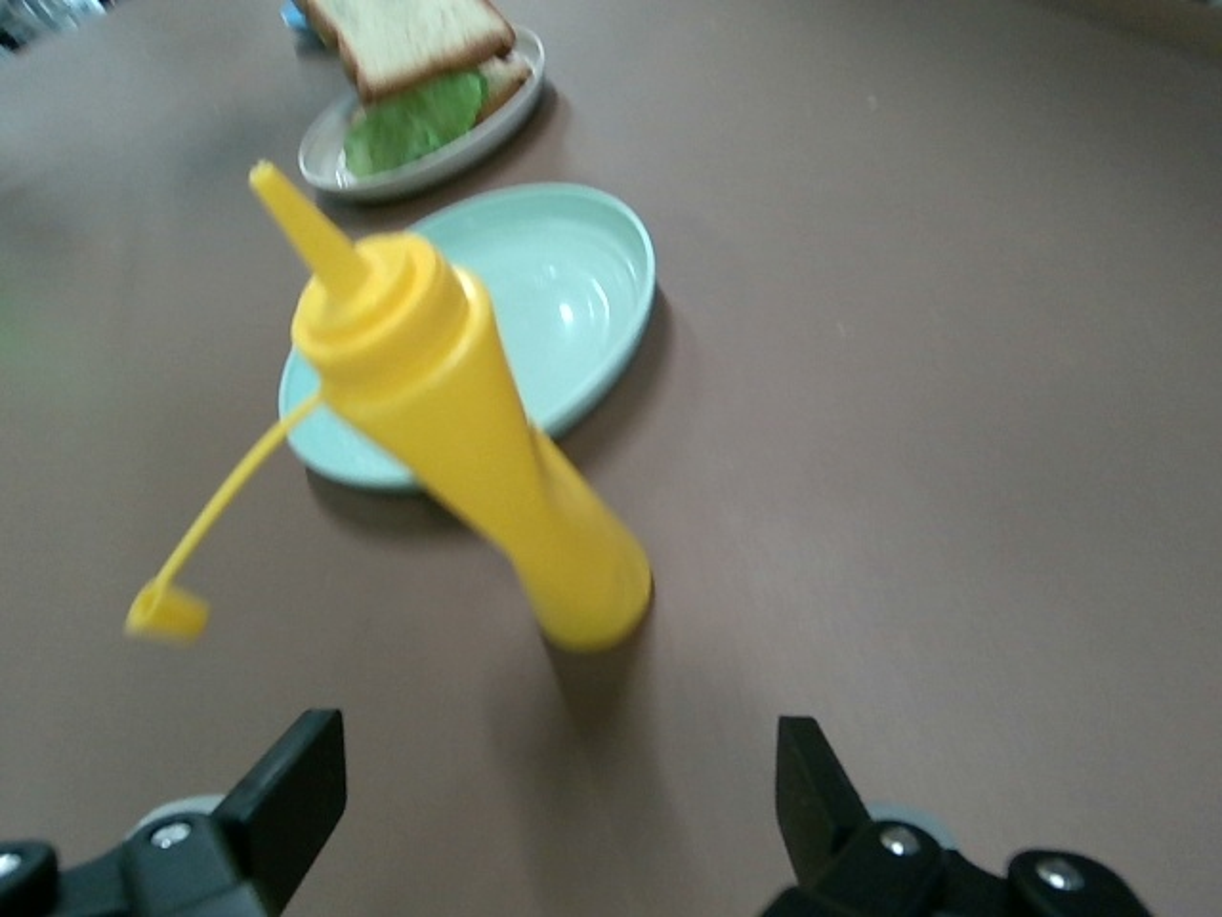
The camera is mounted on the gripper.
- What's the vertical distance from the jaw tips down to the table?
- The drop is 2.9 inches.
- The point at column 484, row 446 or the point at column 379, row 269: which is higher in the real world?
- It's the point at column 379, row 269.
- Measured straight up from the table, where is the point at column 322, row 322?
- Its height is 6.1 inches.
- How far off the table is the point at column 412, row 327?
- Its height is 5.9 inches.
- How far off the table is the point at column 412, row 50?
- It's 2.5 inches up.
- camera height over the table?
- It's 9.0 inches up.
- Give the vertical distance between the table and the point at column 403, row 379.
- Its height is 5.6 inches.
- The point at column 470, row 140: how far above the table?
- It's 1.0 inches up.
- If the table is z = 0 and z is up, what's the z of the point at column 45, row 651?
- It's 0.0 inches up.
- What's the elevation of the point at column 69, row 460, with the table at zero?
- Its height is 0.0 inches.
